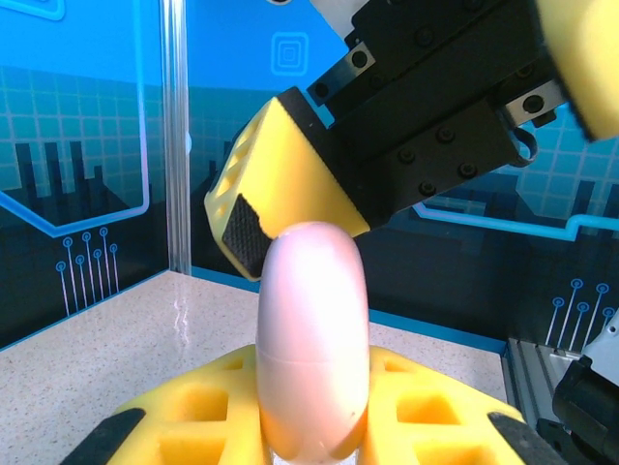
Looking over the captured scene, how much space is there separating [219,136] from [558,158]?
63.5 cm

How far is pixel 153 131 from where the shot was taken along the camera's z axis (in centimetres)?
79.1

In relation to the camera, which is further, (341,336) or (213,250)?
(213,250)

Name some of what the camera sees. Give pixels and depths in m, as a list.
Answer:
- pink case (311, 339): 0.058 m

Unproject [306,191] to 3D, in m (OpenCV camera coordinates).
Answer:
(-0.001, -0.013, 0.119)

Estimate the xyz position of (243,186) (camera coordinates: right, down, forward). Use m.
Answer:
(-0.018, -0.012, 0.102)

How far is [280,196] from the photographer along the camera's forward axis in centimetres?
11.0

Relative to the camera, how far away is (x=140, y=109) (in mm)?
751

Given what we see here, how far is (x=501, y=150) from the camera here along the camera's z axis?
12.1 centimetres

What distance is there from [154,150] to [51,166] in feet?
0.74

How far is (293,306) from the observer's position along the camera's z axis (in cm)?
6.1

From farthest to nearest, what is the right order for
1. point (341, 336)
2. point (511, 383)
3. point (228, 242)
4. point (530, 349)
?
point (530, 349) → point (511, 383) → point (228, 242) → point (341, 336)

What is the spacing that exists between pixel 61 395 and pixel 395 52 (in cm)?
56.4

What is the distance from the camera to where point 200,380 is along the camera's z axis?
0.230ft

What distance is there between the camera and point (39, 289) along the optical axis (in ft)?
2.04

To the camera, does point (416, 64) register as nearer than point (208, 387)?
No

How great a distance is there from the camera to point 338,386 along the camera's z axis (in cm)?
5.8

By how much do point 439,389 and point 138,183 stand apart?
817 mm
